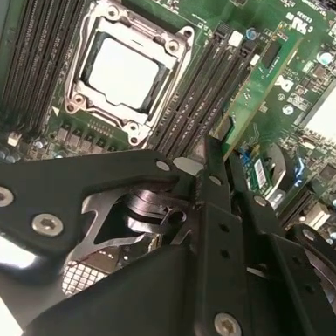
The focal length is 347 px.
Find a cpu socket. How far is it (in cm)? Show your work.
Position in the image: (125, 66)
Edge pixels: (97, 117), (147, 20)
Size in the image = √((147 − 97)² + (117 − 20)²) = 109 px
Physical size ≈ 8.2 cm
Depth = focal length × physical size / size in the image = 347 × 8.2 / 109 = 26.1 cm
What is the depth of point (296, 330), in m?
0.07
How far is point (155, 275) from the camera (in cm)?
7.9
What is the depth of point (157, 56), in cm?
24.3
